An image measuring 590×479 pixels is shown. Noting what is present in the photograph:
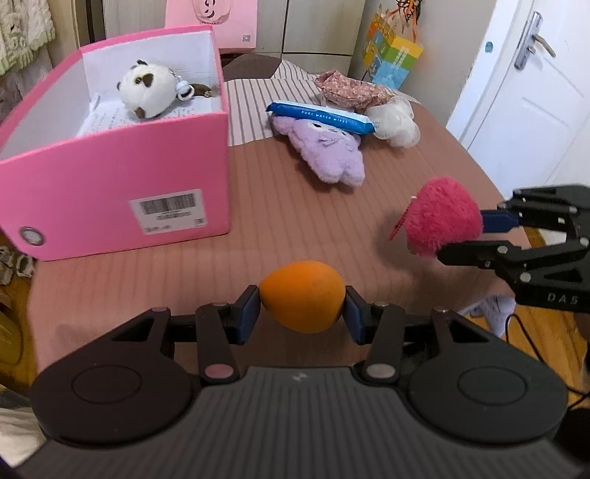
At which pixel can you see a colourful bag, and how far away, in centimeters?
[393,59], 70.7 centimeters

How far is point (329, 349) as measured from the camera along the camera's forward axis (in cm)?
17.4

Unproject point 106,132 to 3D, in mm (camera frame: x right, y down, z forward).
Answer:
(-99, -49, 111)

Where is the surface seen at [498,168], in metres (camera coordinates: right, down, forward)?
(0.810, -0.239, 0.880)

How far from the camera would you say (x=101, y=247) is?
0.584 ft

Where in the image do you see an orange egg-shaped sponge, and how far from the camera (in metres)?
(303, 300), 0.130 metres

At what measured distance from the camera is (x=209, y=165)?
0.155 metres

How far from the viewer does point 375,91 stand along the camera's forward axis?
31.1 centimetres

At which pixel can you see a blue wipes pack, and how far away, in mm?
(321,116), 282 mm

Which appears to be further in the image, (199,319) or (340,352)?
(340,352)

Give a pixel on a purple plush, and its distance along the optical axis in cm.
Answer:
[325,147], 24.2 cm

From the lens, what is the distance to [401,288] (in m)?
0.212

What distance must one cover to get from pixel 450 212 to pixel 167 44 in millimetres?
390

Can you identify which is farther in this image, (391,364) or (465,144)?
(465,144)

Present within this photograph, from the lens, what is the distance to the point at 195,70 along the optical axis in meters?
0.332

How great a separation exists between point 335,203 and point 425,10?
0.860 meters

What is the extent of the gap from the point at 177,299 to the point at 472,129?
910 mm

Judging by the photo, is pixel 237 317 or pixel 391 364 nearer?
pixel 391 364

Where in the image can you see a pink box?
(122, 177)

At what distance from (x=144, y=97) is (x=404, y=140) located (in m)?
0.312

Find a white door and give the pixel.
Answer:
(524, 92)

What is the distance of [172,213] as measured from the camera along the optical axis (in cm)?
17.5

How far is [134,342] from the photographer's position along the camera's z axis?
63mm
